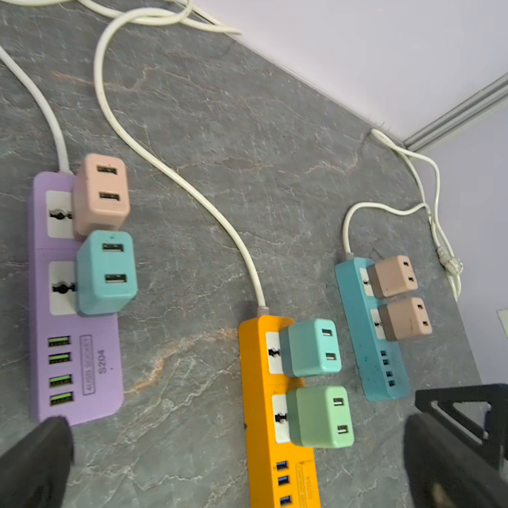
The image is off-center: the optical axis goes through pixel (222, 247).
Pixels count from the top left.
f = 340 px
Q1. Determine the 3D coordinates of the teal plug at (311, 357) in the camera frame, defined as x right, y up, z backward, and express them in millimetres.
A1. [66, -85, -275]

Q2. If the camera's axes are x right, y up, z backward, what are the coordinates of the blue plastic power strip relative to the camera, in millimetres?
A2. [172, -128, -384]

